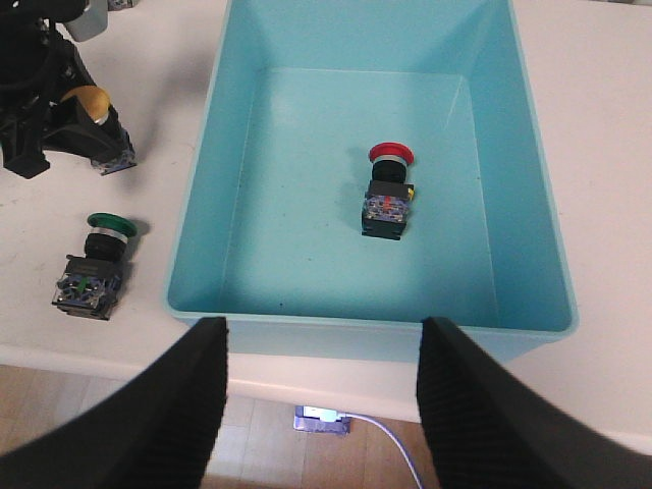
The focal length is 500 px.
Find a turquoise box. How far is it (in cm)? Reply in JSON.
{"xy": [195, 218], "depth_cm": 33.1}
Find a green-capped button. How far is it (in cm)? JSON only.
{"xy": [97, 265], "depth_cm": 37.3}
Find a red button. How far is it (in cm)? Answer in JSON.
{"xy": [389, 187], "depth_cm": 40.6}
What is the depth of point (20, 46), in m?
0.303
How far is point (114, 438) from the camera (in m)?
0.067
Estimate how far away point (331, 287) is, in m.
0.396
